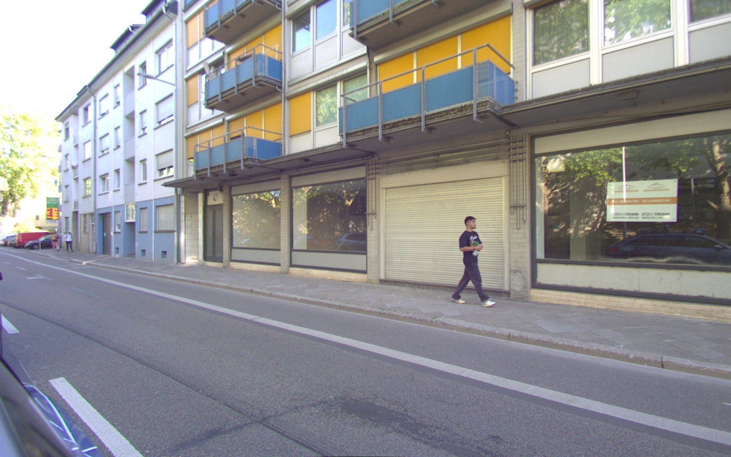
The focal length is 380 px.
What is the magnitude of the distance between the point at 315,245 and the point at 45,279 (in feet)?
35.3

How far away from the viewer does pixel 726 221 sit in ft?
52.3

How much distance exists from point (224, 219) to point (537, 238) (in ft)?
40.7

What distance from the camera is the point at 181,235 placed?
18.6m

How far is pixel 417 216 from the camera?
9.72 meters

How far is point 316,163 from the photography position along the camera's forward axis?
12.0 meters

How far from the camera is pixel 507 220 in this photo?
8148mm

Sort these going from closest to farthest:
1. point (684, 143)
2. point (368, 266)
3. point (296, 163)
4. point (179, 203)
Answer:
point (684, 143) < point (368, 266) < point (296, 163) < point (179, 203)

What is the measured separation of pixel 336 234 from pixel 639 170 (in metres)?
13.3

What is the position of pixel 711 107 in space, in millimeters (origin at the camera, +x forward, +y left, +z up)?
(6055, -5598, 1851)

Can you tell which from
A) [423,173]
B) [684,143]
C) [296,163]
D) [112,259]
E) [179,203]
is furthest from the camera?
[112,259]

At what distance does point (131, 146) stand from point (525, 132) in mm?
24083

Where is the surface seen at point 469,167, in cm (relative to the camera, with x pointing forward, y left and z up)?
(874, -253, 133)

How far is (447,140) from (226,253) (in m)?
10.6

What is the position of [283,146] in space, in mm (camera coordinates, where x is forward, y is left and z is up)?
(13132, 2645, 2723)

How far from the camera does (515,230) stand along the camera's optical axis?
797 centimetres

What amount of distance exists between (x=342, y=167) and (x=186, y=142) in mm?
10970

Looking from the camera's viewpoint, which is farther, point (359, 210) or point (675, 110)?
point (359, 210)

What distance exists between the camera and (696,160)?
8.43 meters

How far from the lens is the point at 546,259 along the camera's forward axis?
25.1ft

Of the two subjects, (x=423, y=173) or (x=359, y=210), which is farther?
(x=359, y=210)

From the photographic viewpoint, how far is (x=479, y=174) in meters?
8.58

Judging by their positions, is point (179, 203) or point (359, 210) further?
point (359, 210)
